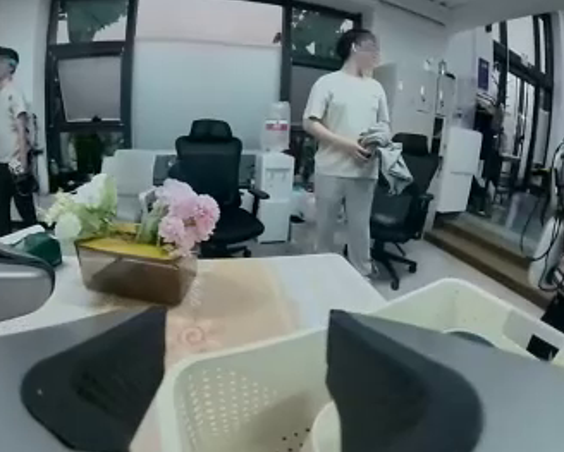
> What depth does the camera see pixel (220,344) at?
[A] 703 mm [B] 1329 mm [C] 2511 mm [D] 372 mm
D
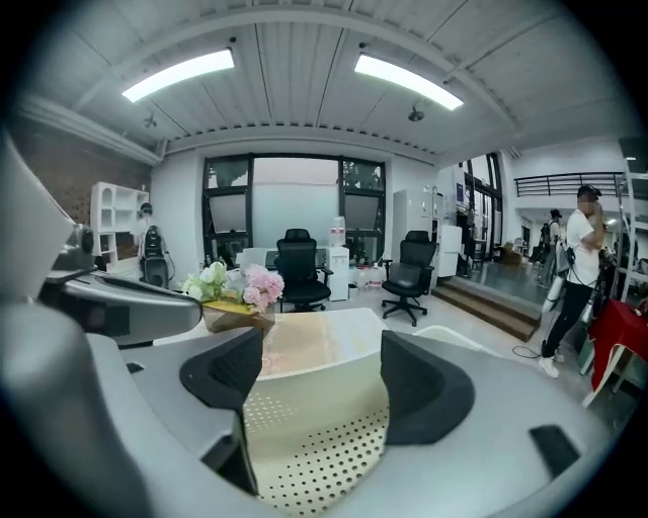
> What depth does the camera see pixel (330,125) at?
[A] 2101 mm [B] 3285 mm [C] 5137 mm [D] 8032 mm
A
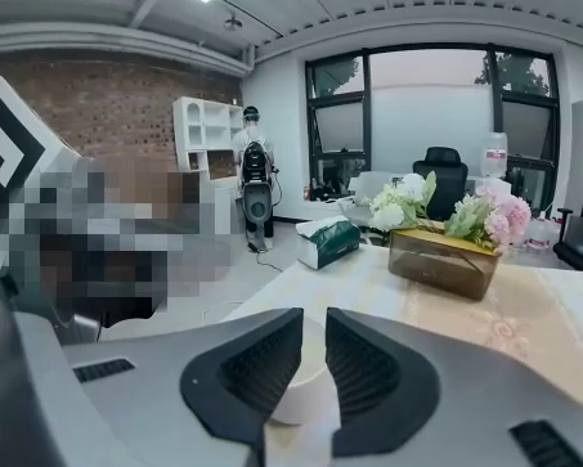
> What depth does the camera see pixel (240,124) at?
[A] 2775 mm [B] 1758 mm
A
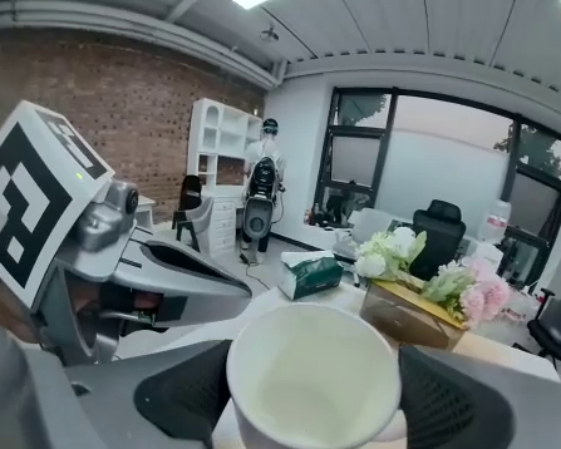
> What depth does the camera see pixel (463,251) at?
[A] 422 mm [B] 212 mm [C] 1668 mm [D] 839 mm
C
